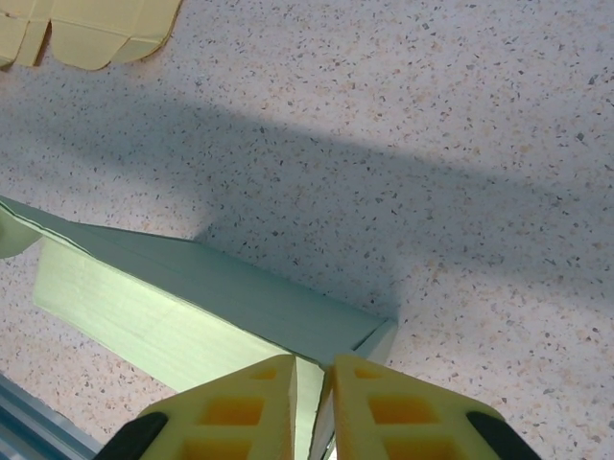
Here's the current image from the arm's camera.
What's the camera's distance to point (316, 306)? Point (316, 306) sits about 19.5cm away.
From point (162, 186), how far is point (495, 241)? Straight line: 23.2cm.
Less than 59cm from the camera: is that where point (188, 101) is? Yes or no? Yes
